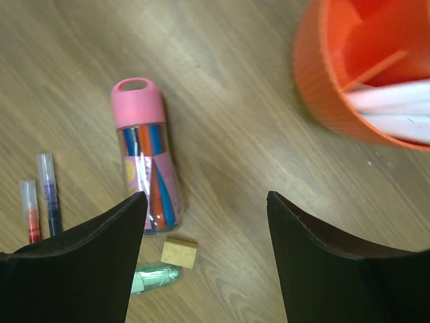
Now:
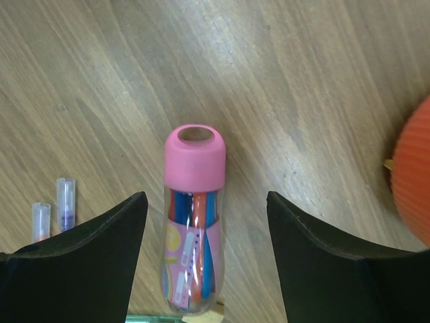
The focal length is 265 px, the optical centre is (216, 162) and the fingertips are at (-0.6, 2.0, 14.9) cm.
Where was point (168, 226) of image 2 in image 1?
[124, 162]
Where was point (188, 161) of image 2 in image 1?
[129, 101]
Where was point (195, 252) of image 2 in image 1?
[147, 176]
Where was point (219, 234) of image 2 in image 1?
[169, 163]
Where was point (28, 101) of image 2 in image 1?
[6, 97]
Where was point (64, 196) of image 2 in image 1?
[44, 168]
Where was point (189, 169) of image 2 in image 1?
[130, 107]
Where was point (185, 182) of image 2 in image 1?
[129, 118]
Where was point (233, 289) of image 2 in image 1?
[201, 224]
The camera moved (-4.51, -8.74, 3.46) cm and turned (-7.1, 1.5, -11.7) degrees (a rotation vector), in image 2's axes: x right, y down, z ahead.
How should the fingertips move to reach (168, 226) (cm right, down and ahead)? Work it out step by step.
Same point in image 1: (124, 162)
Lens distortion: small
With the camera's turn undone = (124, 162) rotated by (7.1, -1.5, 11.7) degrees = (120, 109)
Disparity in y = 109 - 226 = -117 px
Pixels from centre = 109 - 162 = -53 px
Depth = (focal length * move down - pixels from centre * move ahead) / disparity = (265 * (-8.74) - (-53) * 3.46) / (-117) = (-2316.1 - (-183.38)) / (-117) = -2132.72 / (-117) = 18.2 cm
Right of the camera = (x - centre x) * depth / focal length = (168 - 216) * 18.2 / 265 = -3.3 cm
Down from the camera = (y - centre y) * depth / focal length = (226 - 162) * 18.2 / 265 = 4.4 cm
From the fingertips = (right, down, depth) - fingertips = (-3.3, 4.4, 18.2) - (-0.6, 2.0, 14.9) = (-2.7, 2.4, 3.3) cm
Between the fingers? no
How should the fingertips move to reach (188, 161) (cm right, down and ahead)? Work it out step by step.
Same point in image 1: (129, 101)
Lens distortion: small
With the camera's turn undone = (129, 101) rotated by (7.1, -1.5, 11.7) degrees = (136, 46)
Disparity in y = 46 - 161 = -115 px
Pixels from centre = 46 - 162 = -116 px
Depth = (focal length * move down - pixels from centre * move ahead) / disparity = (265 * (-8.74) - (-116) * 3.46) / (-115) = (-2316.1 - (-401.36)) / (-115) = -1914.74 / (-115) = 16.6 cm
Right of the camera = (x - centre x) * depth / focal length = (188 - 216) * 16.6 / 265 = -1.8 cm
Down from the camera = (y - centre y) * depth / focal length = (161 - 162) * 16.6 / 265 = -0.1 cm
From the fingertips = (right, down, depth) - fingertips = (-1.8, -0.1, 16.6) - (-0.6, 2.0, 14.9) = (-1.2, -2.1, 1.7) cm
Between the fingers? no
